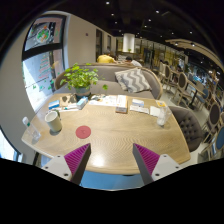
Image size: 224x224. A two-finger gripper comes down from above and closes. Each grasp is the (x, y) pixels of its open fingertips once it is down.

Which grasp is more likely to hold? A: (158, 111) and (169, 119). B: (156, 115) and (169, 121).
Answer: A

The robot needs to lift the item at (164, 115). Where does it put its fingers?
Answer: [[159, 110], [170, 117]]

